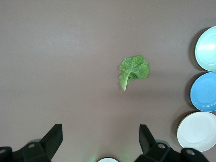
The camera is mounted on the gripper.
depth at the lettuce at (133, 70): 59.4 centimeters.
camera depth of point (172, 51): 59.9 centimeters.
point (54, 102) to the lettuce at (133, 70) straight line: 40.8 centimeters.
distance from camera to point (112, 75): 61.9 centimeters.
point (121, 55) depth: 60.1 centimeters.
